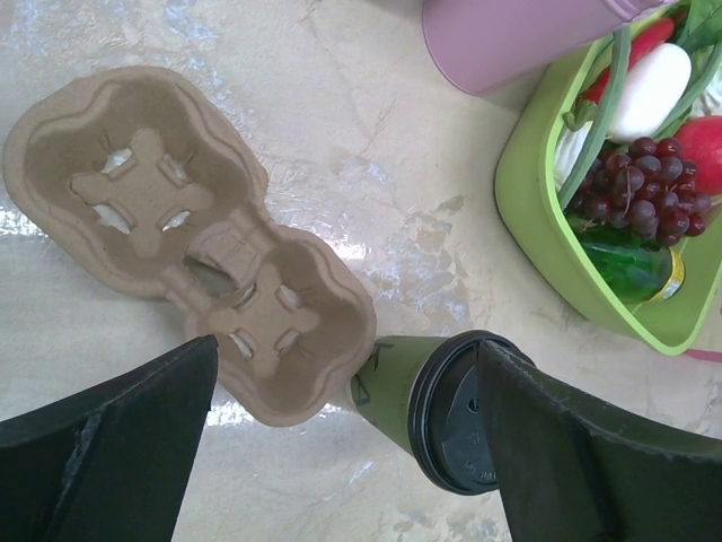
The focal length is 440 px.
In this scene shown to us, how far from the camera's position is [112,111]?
218 millimetres

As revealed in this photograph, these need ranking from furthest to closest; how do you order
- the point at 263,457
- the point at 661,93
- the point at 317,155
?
the point at 661,93, the point at 317,155, the point at 263,457

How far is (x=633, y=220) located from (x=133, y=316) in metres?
0.387

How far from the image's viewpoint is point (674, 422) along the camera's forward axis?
0.560 metres

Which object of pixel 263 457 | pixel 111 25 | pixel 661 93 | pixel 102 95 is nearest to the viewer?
pixel 102 95

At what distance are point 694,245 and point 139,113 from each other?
0.550 meters

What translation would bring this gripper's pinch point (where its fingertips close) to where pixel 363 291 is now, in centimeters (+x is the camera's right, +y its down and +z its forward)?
(0.5, -1.3, 13.6)

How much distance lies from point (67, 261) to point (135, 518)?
0.193m

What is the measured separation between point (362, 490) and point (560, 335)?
0.826ft

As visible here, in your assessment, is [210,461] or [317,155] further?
[317,155]

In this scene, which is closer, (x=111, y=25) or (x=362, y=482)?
(x=111, y=25)

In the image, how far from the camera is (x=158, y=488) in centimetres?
10.6

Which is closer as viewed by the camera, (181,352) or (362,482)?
(181,352)

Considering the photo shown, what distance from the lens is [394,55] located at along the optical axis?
34.8cm

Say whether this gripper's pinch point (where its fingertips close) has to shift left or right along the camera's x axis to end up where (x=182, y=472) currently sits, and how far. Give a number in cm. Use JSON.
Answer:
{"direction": "left", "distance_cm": 4.3}

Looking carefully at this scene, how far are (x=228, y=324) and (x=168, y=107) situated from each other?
132mm

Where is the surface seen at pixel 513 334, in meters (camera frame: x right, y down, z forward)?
(0.137, 0.056, 0.413)

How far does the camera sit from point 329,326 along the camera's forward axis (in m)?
0.302

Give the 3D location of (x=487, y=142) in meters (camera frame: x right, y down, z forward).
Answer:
(0.108, -0.119, 0.397)

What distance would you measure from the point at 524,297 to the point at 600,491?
0.368 metres

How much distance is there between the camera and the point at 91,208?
24.2cm

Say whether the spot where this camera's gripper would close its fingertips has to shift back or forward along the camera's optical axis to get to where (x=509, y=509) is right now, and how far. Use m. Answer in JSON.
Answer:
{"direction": "back", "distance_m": 0.036}

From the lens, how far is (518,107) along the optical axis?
41.7 cm

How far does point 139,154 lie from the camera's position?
257 mm

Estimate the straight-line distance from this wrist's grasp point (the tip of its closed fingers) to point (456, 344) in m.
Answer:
0.101

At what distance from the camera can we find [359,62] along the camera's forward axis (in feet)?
1.089

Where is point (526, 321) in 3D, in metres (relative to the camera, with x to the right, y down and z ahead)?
(0.152, 0.045, 0.422)
